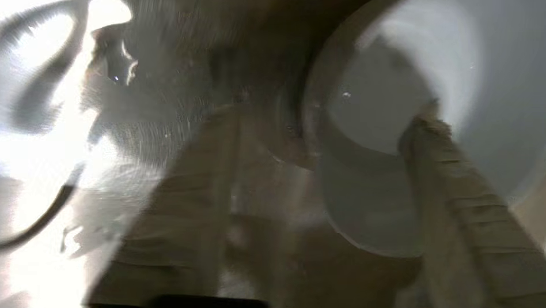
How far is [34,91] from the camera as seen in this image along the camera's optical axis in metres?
0.142

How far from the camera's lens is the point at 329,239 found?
212 millimetres

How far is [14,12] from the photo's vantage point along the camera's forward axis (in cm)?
12.8

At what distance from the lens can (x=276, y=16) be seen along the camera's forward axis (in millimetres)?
148

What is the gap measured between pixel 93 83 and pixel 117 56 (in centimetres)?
1.5

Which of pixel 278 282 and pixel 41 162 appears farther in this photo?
pixel 278 282

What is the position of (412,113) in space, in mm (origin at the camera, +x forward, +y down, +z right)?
(184, -20, 70)

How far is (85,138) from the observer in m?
0.156

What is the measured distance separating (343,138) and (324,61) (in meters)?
0.040

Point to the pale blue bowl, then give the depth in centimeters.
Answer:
(453, 93), 18.2 centimeters

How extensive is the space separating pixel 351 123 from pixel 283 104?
1.35 inches

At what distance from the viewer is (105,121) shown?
0.155m

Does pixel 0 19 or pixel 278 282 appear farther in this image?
pixel 278 282

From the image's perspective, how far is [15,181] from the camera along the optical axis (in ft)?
0.519

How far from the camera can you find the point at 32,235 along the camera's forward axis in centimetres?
16.4

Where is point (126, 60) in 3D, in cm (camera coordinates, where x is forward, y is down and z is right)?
(14.5, -3.6, -5.7)
